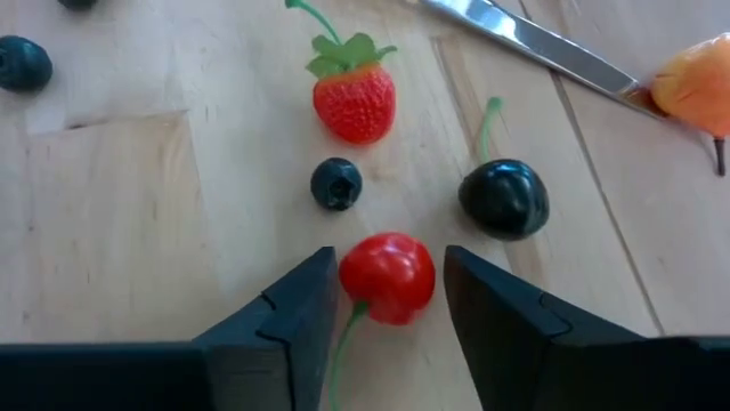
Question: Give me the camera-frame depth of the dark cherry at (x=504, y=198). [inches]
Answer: around 4.1 inches

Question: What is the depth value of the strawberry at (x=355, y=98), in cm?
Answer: around 10.7 centimeters

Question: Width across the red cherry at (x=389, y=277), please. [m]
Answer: around 0.023 meters

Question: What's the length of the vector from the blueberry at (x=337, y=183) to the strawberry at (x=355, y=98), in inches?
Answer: around 1.0 inches

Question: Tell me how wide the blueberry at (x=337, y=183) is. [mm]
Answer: around 15 millimeters

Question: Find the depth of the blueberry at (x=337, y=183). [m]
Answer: around 0.106 meters

